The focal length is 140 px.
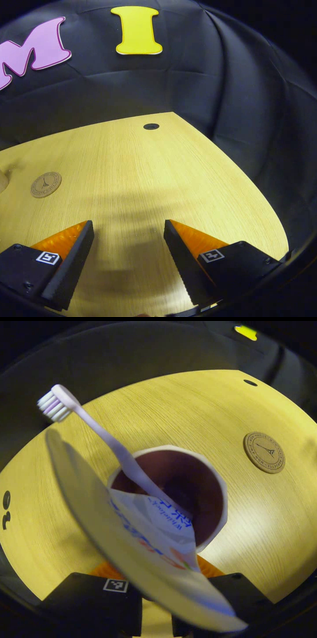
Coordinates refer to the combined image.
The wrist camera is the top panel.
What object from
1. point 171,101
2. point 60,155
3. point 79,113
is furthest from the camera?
point 171,101

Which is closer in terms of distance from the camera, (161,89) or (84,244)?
(84,244)

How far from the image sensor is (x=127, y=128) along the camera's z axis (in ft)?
1.53

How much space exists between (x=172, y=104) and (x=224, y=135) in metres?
0.27

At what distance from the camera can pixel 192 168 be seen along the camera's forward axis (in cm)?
29.1

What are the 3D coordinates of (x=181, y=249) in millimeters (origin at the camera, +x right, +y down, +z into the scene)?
(25, 82, 92)

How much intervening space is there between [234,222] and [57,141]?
1.914 feet

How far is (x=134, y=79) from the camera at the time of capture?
43.7cm

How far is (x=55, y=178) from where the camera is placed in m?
0.26

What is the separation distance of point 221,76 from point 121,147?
0.52 meters

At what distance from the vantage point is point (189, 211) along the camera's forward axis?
0.21 m

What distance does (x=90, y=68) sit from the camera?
1.139 ft

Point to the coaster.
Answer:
(45, 184)

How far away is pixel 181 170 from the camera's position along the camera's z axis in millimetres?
286

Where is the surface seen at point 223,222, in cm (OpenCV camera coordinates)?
(10.8, 10.7, 18.2)

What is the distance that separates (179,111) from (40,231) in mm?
644

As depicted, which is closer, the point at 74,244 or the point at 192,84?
the point at 74,244

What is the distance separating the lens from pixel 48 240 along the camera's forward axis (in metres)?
0.07
